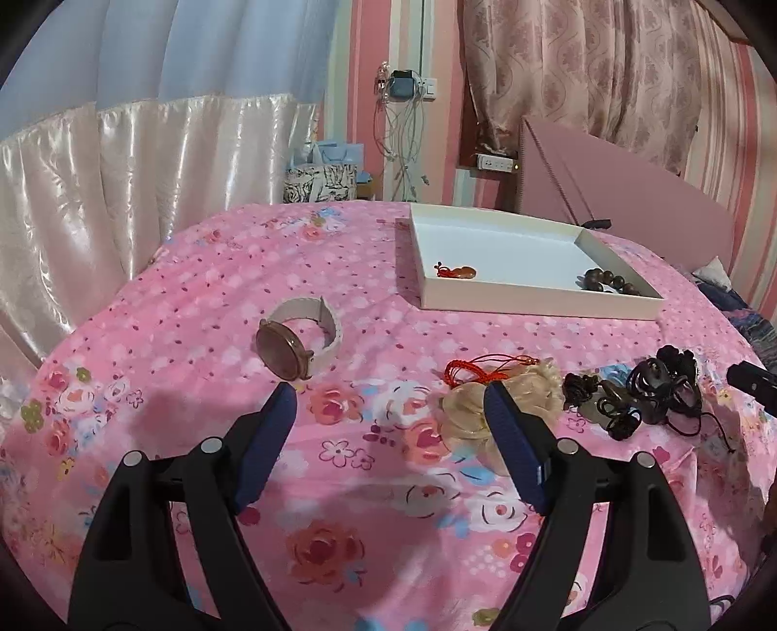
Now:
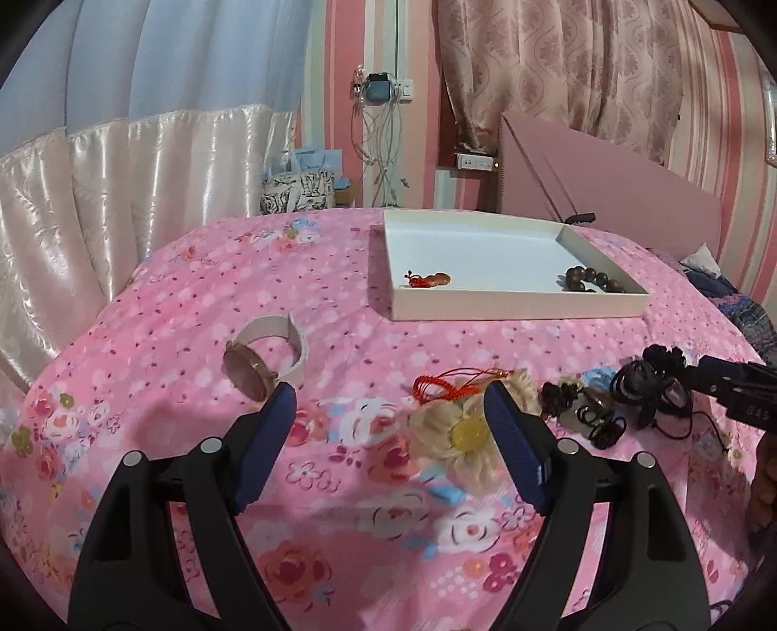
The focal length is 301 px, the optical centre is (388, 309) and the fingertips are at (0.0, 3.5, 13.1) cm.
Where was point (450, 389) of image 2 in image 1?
[481, 374]
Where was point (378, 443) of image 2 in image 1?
[411, 424]
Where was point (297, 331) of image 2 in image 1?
[331, 314]
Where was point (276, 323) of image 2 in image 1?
[307, 305]
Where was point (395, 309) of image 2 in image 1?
[424, 298]
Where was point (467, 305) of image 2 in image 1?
[493, 298]
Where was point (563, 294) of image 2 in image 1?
[583, 293]
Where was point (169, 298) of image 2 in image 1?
[194, 278]
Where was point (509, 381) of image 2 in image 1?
[535, 369]
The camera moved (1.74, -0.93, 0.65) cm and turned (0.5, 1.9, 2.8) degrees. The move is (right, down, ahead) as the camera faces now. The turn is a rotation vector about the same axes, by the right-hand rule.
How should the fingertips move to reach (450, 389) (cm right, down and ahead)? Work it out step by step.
Match in image 1: (481, 374)
Lens distortion: too large to triangulate
Depth by eye: about 18.2 cm
Right of the camera: about 3.9 cm
Down from the camera: about 5.0 cm
From the fingertips = (right, down, depth) - fingertips = (3.9, 5.0, 18.2) - (0.0, 3.5, 13.1) = (3.9, 1.5, 5.1) cm
Between the fingers? no
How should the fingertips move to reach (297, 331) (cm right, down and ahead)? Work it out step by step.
Match in image 1: (331, 314)
Lens distortion: too large to triangulate
Depth by eye: about 22.6 cm
Right of the camera: about -7.0 cm
Down from the camera: about 1.7 cm
From the fingertips = (right, down, depth) - fingertips = (-7.0, 1.7, 22.6) - (0.0, 3.5, 13.1) = (-7.0, -1.8, 9.5) cm
Between the fingers? no
